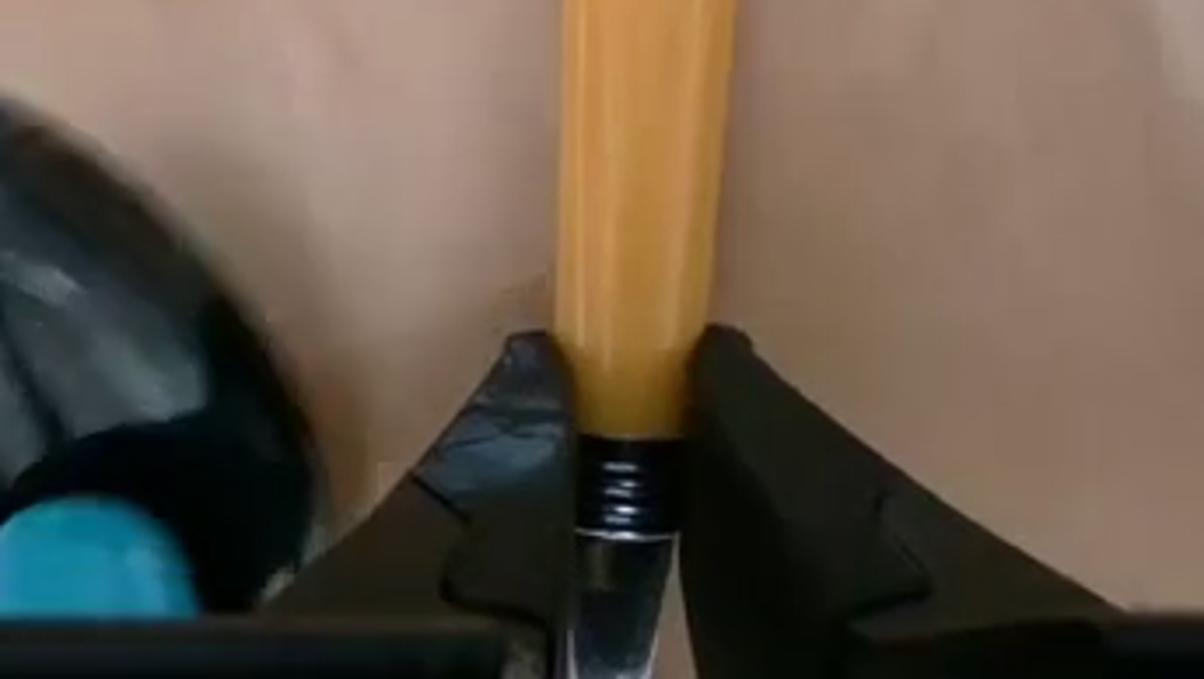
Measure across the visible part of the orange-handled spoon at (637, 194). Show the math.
Actual span ≈ 1.4 cm
Endpoints: (561, 192), (715, 197)
Span in the image = √((715 − 561)² + (197 − 192)²) = 154 px
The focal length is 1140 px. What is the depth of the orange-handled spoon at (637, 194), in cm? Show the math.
Depth = focal length × actual span / span in the image = 1140 × 1.4 / 154 = 10.4 cm
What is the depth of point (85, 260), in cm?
9.1
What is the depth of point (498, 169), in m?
0.11
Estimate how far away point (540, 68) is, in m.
0.11
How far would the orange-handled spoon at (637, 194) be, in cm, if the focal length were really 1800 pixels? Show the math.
Depth = focal length × actual span / span in the image = 1800 × 1.4 / 154 = 16.4 cm
